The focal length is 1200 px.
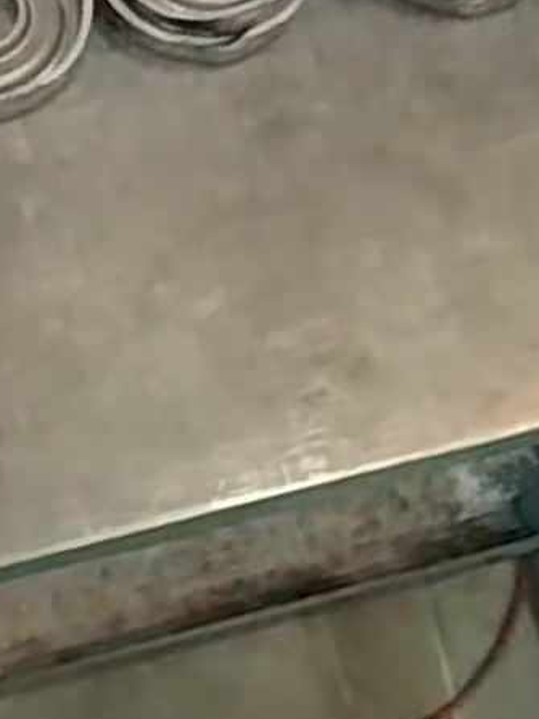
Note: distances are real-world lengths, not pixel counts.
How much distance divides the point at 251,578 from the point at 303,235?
1.977ft

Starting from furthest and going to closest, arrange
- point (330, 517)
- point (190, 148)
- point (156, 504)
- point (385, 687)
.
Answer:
point (385, 687), point (330, 517), point (190, 148), point (156, 504)

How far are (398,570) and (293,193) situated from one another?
24.41 inches

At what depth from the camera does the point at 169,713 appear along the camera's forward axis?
1185mm

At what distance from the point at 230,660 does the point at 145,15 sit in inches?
31.76

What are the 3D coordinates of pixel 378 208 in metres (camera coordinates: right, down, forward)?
(0.049, -0.069, 0.552)

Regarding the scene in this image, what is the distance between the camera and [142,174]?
545 millimetres

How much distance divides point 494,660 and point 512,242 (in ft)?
2.58

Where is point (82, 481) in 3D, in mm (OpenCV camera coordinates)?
(-78, 51, 501)

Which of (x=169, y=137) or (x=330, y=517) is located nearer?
(x=169, y=137)

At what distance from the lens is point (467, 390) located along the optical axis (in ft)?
1.73

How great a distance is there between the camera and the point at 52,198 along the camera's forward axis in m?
0.54

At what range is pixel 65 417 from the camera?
50.8 centimetres

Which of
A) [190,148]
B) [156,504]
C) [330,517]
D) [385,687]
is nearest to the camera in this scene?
[156,504]

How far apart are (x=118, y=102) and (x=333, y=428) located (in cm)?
18.4

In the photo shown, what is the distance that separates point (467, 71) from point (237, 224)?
13.8 centimetres

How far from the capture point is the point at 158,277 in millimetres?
528

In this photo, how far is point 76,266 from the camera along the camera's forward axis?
52.8 centimetres

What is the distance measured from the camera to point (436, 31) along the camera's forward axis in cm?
58.1

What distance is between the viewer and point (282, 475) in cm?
50.8

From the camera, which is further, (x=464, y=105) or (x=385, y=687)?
(x=385, y=687)

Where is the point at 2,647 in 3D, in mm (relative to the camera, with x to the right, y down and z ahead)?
(-233, 250, 1050)

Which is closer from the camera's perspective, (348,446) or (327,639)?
(348,446)
